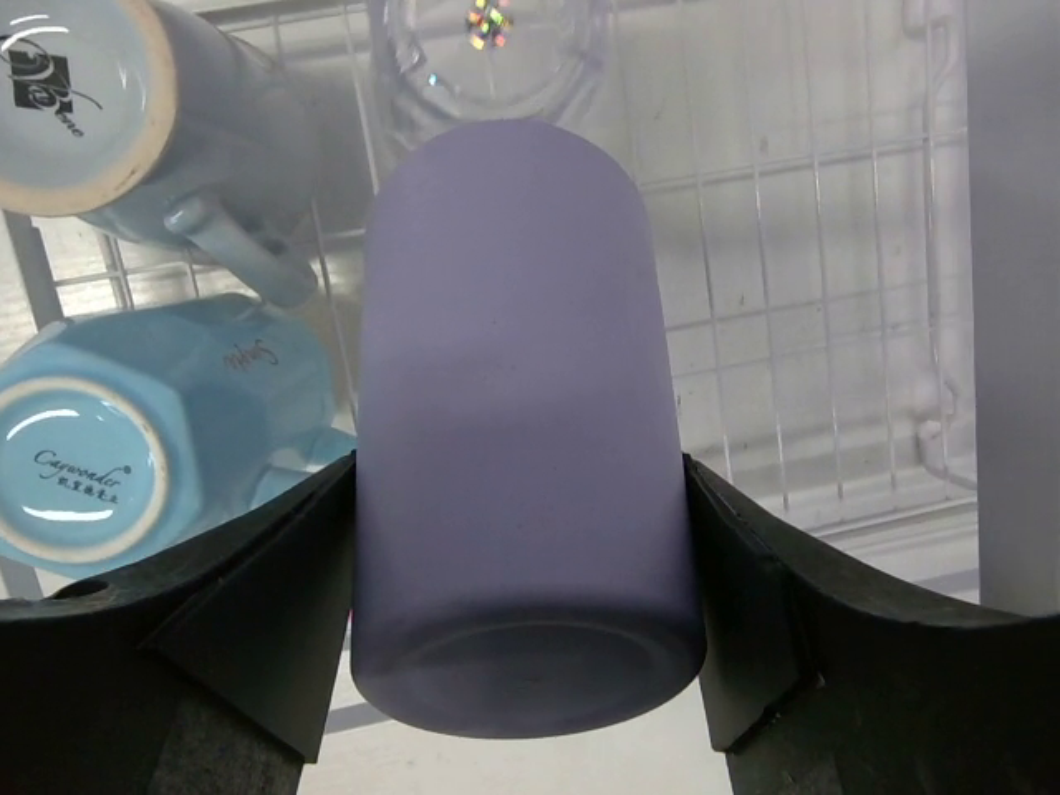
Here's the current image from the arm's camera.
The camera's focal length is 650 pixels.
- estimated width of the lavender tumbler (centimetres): 6.3
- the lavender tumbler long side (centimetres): 13.5
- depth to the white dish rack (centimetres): 31.5
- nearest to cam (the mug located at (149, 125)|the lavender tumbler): lavender tumbler
